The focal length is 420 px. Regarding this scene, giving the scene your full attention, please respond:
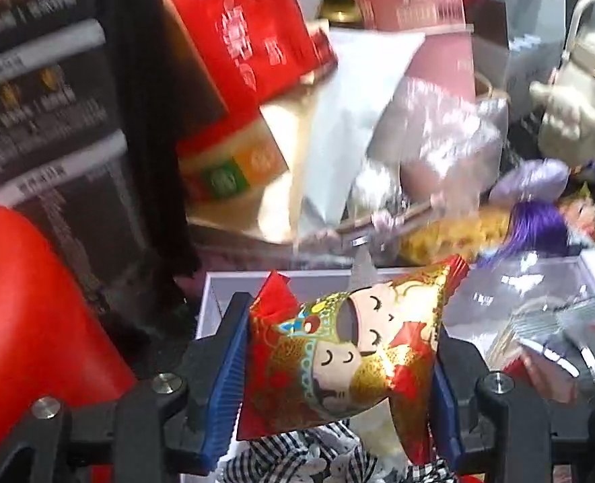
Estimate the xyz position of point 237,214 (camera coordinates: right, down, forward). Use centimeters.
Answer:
(-3.2, -1.4, 22.3)

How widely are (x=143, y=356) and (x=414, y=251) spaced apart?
7.05 inches

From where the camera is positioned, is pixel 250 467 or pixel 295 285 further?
pixel 295 285

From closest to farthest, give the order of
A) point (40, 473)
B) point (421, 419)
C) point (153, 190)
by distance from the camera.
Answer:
point (40, 473), point (421, 419), point (153, 190)

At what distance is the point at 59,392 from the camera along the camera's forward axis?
95 millimetres

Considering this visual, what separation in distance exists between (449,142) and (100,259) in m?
0.179

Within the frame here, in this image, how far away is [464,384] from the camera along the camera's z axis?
80mm

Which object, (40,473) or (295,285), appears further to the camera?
(295,285)

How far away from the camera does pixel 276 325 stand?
100 mm

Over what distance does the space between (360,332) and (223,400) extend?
34 mm

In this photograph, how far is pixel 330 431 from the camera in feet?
0.503

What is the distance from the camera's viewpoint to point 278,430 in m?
0.103

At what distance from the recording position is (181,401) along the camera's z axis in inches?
3.12

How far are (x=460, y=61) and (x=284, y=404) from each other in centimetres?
25.3

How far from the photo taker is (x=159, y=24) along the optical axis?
0.149m

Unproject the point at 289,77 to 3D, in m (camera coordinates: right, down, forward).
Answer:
(-0.006, -0.109, 0.260)

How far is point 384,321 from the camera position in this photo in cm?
9.1

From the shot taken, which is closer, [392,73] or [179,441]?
[179,441]

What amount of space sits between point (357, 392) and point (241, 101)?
143 mm

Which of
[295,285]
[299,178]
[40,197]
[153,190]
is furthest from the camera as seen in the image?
[299,178]

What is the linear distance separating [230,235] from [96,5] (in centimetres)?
13.8

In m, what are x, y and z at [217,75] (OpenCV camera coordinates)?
(-0.037, -0.073, 0.172)

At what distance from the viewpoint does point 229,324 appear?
0.345 feet
